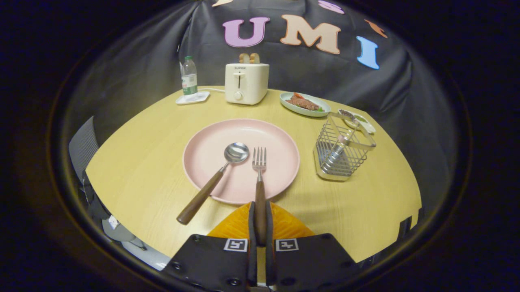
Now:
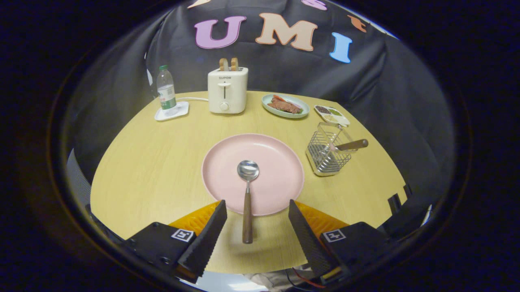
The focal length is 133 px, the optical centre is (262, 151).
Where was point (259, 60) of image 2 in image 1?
[285, 60]
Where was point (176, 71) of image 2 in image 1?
[205, 66]
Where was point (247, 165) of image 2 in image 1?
[236, 147]
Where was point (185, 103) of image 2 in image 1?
[207, 93]
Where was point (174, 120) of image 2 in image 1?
[192, 105]
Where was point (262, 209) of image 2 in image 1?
[231, 195]
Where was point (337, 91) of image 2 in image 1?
[366, 99]
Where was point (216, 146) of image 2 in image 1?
[213, 126]
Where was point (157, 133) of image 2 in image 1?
[172, 114]
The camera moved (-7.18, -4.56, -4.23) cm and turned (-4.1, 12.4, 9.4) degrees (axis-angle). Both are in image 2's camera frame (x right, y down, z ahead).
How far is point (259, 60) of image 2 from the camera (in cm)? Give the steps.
In image 1: (285, 60)
Lens distortion: too large to triangulate
Estimated depth: about 59.2 cm
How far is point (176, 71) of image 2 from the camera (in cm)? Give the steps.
In image 1: (205, 66)
Lens distortion: too large to triangulate
Estimated depth: about 53.9 cm
